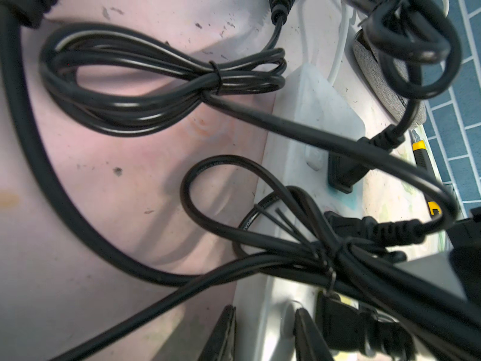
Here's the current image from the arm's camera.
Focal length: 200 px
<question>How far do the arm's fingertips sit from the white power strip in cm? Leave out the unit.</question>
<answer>1.6</answer>
